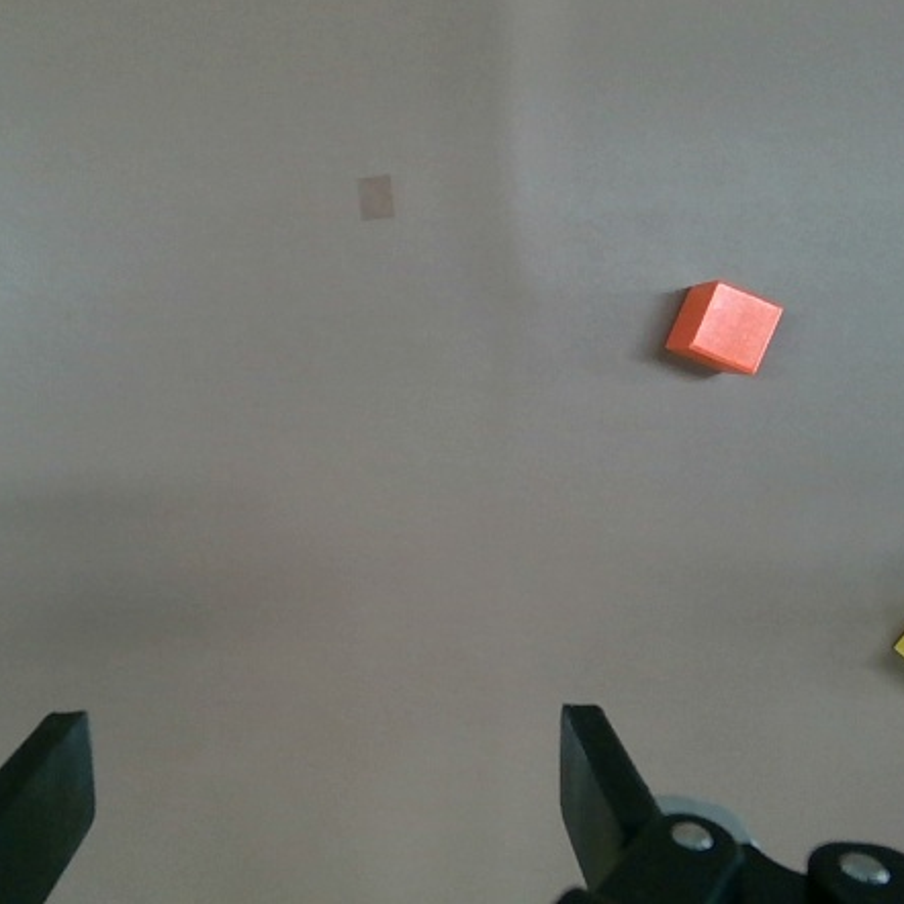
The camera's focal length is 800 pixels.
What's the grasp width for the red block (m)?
0.060 m
